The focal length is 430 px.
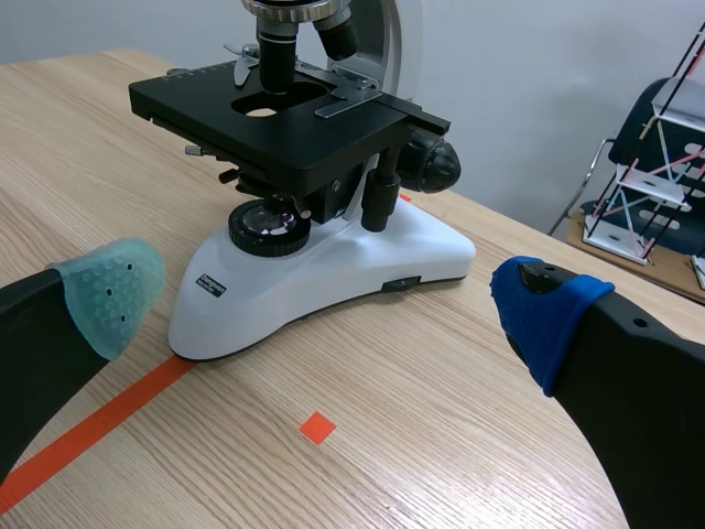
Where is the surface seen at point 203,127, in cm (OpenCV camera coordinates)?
(-8.6, -7.5, 23.7)

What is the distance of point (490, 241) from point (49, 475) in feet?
1.54

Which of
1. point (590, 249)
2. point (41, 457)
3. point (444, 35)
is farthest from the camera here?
point (444, 35)

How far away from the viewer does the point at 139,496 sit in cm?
25.4

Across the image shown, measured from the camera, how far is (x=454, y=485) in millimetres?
292

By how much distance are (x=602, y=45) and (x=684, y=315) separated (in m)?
0.84

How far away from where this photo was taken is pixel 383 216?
1.144ft

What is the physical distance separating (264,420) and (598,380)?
26.5cm

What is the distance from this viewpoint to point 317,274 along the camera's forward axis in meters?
0.35

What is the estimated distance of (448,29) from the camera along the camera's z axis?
1.14 meters

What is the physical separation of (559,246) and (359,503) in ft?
1.36

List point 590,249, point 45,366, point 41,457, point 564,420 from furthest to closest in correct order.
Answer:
point 590,249, point 564,420, point 41,457, point 45,366

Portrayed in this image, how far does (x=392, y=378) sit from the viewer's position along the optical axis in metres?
0.35

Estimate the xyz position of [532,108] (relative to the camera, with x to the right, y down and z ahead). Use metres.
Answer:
(0.479, -0.426, 1.184)

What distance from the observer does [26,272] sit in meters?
0.37

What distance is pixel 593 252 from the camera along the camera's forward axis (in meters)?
1.06

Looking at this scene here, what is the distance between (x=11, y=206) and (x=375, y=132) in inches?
15.71

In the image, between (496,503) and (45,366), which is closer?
(45,366)

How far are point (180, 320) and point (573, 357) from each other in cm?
28.8

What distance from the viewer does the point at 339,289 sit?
0.38 metres

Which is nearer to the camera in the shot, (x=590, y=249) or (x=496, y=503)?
(x=496, y=503)

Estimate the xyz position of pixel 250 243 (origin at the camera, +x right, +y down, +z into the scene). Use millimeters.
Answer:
(-82, -15, 324)

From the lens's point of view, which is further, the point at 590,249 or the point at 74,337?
the point at 590,249
